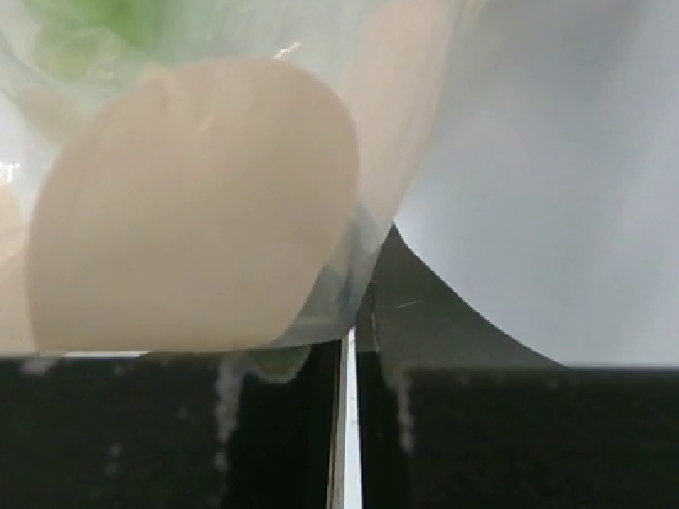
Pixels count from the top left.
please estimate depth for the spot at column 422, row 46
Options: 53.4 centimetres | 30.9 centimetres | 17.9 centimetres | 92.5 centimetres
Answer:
17.9 centimetres
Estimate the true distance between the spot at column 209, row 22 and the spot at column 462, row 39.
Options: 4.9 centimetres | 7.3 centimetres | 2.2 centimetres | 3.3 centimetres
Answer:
7.3 centimetres
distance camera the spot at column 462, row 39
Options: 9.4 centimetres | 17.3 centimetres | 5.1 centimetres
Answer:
17.3 centimetres
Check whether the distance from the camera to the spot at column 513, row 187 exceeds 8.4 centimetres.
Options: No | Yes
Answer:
Yes
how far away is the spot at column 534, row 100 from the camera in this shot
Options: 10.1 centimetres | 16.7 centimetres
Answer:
16.7 centimetres
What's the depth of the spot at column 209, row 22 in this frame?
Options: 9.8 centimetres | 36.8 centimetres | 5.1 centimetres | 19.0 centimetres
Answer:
19.0 centimetres
